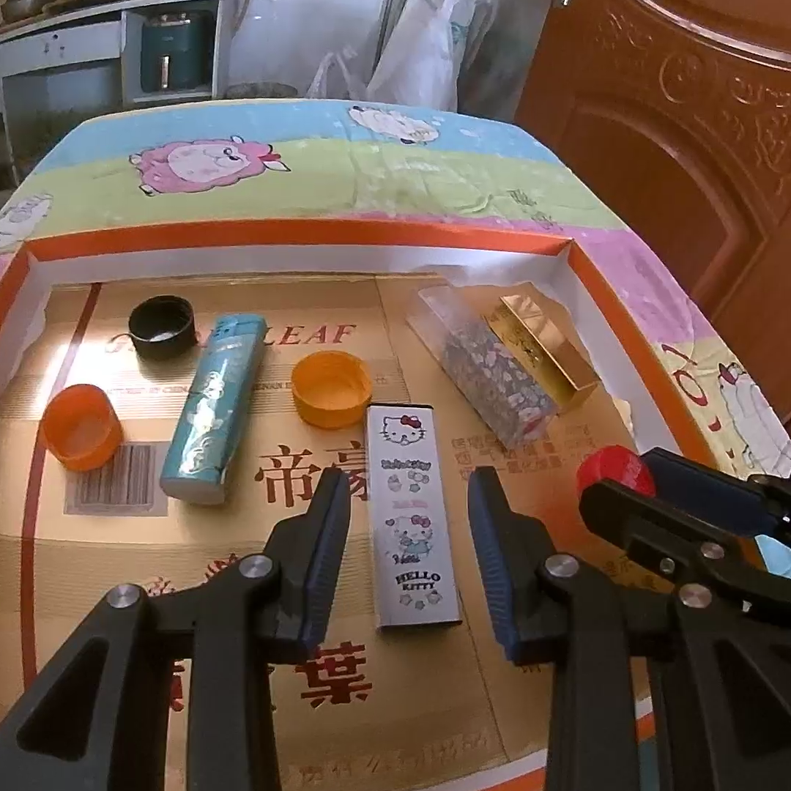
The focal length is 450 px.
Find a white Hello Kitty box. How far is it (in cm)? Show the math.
Position in the image: (411, 512)
Endpoints: (369, 518), (445, 510)
Size in the image = √((445 − 369)² + (518 − 510)²) = 76 px
Real size ≈ 2.4 cm
Depth = focal length × real size / size in the image = 450 × 2.4 / 76 = 14.2 cm
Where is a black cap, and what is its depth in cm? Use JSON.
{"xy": [161, 329], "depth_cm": 17.1}
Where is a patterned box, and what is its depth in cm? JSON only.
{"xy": [494, 380], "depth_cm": 17.0}
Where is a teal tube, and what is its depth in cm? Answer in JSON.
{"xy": [212, 417], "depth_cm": 13.8}
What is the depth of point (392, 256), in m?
0.223
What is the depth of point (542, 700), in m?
0.111
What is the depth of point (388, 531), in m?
0.130
